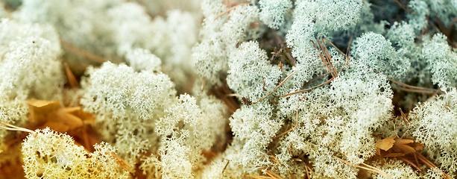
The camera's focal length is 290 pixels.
The direct distance between the pine needle at [276, 87] and the orange autumn leaf at [57, 115] works out to 15.6cm.
The depth of the pine needle at [276, 87] is 18.2cm.
